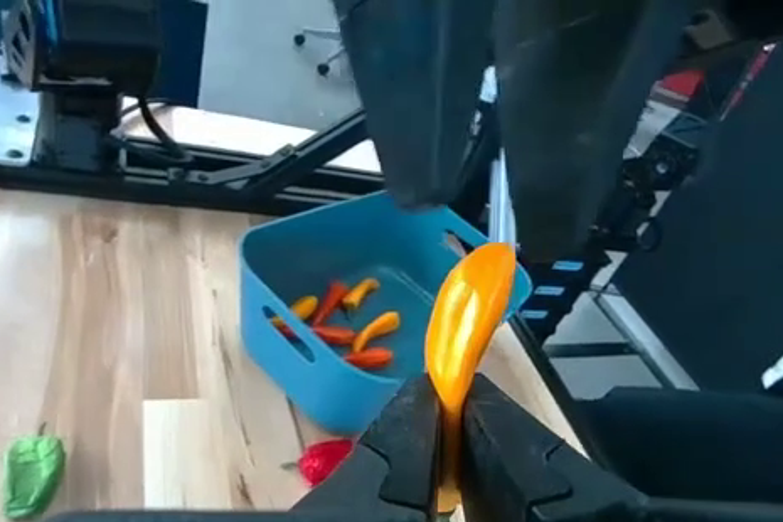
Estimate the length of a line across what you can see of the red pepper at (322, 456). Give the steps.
Actual size ≈ 2.9 cm
Opposite edges: (303, 476), (339, 440)
Size in pixels = √((339 - 303)² + (476 - 440)²) = 51 px
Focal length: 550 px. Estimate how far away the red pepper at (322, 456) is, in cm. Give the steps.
Distance = focal length · actual size / size in pixels = 550 · 2.9 / 51 = 31.3 cm
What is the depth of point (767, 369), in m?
1.743
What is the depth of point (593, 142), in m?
0.101
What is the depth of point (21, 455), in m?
0.262
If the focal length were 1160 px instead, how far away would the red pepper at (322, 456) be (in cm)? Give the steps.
Distance = focal length · actual size / size in pixels = 1160 · 2.9 / 51 = 66.0 cm
